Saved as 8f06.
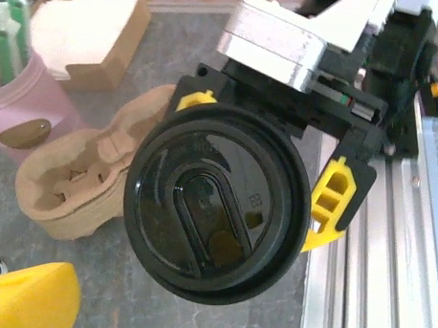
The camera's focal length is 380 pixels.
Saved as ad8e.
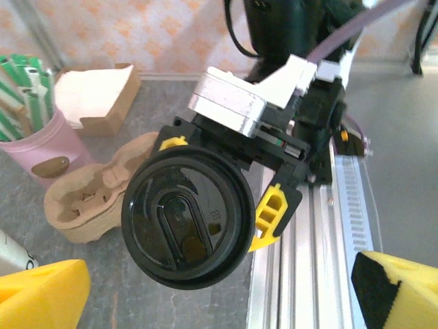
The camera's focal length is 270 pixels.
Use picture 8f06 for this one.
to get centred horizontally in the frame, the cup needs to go right.
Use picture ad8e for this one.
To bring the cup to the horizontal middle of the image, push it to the right.
